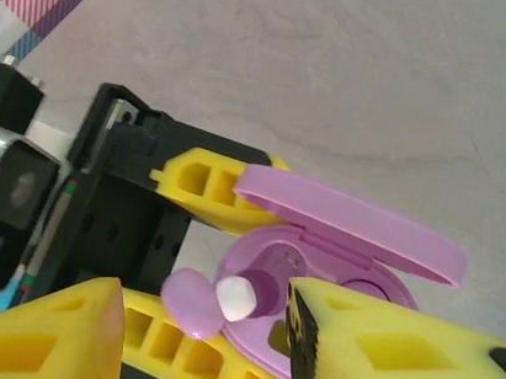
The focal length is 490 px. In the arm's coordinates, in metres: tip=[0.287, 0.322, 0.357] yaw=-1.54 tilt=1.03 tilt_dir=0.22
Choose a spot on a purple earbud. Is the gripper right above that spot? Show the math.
Purple earbud: at (203, 298)
Going straight down, the gripper lands at: (261, 336)
Error right in the picture ≈ -0.014 m
Error up in the picture ≈ 0.009 m
Picture right, in the arm's axes = (cos(yaw), sin(yaw)) = (cos(-1.54), sin(-1.54)) = (0.031, -1.000)
Picture up, in the arm's axes = (-sin(yaw), cos(yaw)) = (1.000, 0.031)
Move = error right × picture right + error up × picture up = -0.014 × (0.031, -1.000) + 0.009 × (1.000, 0.031) = (0.009, 0.014) m
New position = tip + move = (0.287, 0.322) + (0.009, 0.014) = (0.296, 0.336) m
Length of the move = √(0.009² + 0.014²) = 0.017 m
Lined up (within 0.02 m)? 0.017 < 0.02, so yes
